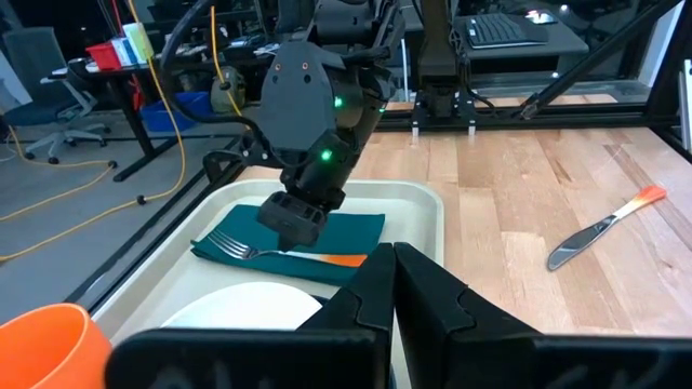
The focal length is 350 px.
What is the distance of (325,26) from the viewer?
10.75 inches

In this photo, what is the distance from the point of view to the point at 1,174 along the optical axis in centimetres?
310.7

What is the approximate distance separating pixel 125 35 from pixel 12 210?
1.612 m

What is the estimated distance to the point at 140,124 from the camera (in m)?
2.941

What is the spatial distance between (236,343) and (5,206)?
142.19 inches

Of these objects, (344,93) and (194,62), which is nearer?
(344,93)

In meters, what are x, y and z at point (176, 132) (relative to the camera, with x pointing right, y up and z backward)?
(-1.619, 0.616, -3.269)

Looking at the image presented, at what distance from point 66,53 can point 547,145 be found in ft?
14.899

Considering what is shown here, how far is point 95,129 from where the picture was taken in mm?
3673

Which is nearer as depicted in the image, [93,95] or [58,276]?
[58,276]

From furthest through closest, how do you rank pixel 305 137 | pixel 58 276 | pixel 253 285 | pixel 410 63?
1. pixel 58 276
2. pixel 410 63
3. pixel 253 285
4. pixel 305 137

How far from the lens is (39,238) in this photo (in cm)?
218.2

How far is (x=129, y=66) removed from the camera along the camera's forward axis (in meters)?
2.178

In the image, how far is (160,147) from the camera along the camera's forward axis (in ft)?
10.324

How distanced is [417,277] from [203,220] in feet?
1.623

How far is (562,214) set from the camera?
1.483 feet

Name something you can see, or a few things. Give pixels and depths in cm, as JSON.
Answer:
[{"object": "orange handle", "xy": [345, 259], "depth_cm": 41.1}]

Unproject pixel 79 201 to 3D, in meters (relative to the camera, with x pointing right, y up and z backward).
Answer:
(-1.979, -0.027, -2.539)
